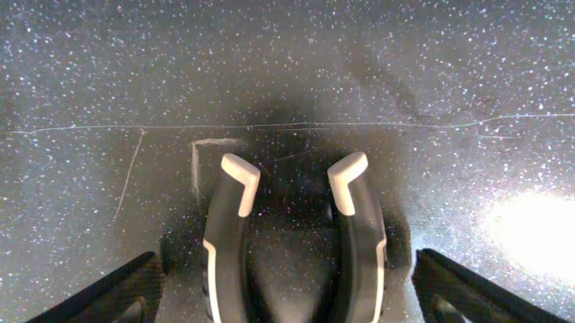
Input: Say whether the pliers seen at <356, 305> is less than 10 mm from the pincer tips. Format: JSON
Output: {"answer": false}
